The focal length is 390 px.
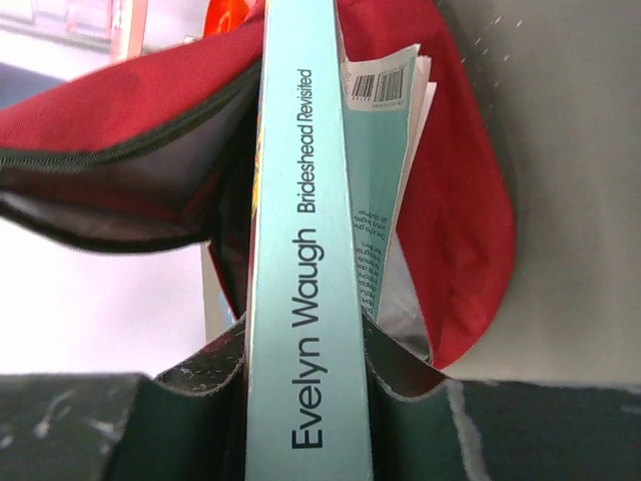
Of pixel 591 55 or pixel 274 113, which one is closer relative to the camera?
pixel 274 113

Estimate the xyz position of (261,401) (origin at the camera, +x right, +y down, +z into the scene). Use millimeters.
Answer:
(-11, 30, 75)

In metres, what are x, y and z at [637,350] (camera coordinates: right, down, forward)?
(0.164, 0.055, 0.200)

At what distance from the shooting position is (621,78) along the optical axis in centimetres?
20.5

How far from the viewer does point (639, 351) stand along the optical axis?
0.656ft

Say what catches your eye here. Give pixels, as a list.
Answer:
- paperback (305, 199)

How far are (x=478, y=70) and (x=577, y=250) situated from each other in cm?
14.2

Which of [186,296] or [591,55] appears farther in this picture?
[186,296]

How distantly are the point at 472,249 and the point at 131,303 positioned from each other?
764 mm

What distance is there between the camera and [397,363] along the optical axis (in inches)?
3.69

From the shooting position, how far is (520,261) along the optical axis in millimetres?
252

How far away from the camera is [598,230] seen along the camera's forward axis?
0.214 metres

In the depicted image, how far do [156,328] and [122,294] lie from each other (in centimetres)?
10.1

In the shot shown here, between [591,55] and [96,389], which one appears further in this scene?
[591,55]

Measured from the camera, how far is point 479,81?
276 millimetres

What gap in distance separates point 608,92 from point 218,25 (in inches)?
19.11

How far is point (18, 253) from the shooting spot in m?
0.733

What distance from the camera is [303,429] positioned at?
0.075m
